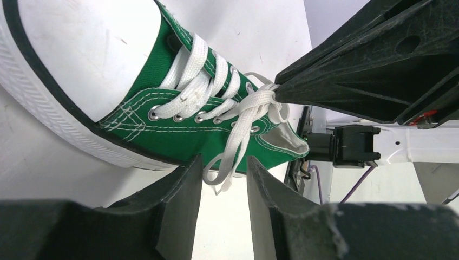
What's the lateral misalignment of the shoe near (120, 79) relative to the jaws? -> Left by 5 centimetres.
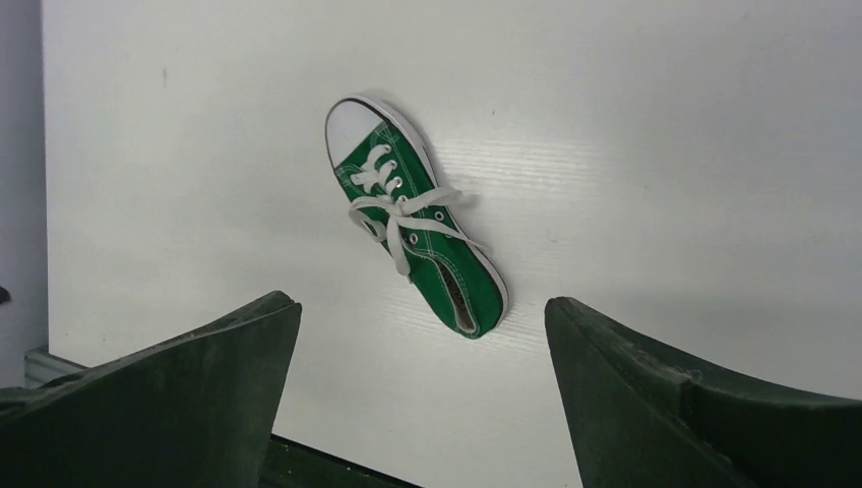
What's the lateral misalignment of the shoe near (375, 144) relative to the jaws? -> Left by 5 centimetres.
